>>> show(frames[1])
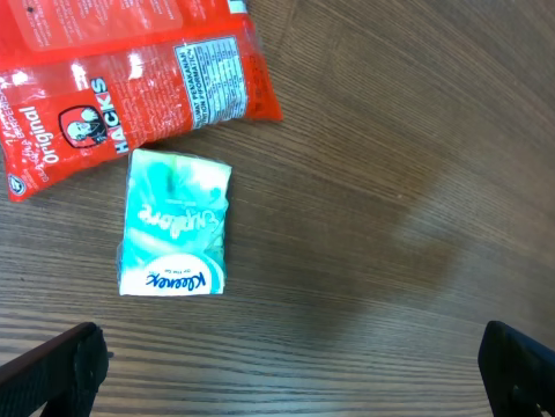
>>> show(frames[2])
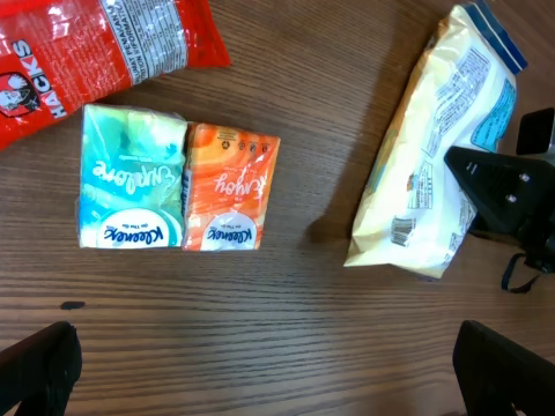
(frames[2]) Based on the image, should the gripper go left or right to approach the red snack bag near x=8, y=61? left
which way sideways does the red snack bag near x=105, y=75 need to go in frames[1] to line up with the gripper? right
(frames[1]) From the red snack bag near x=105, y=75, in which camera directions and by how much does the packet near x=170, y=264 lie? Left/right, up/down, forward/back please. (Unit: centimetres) right 1.9, down 8.5, forward 2.8
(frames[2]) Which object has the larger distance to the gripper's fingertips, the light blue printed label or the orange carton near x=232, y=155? light blue printed label
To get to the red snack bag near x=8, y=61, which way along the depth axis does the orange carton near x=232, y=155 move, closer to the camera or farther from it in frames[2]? closer
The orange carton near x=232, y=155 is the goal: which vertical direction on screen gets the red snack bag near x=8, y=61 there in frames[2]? down
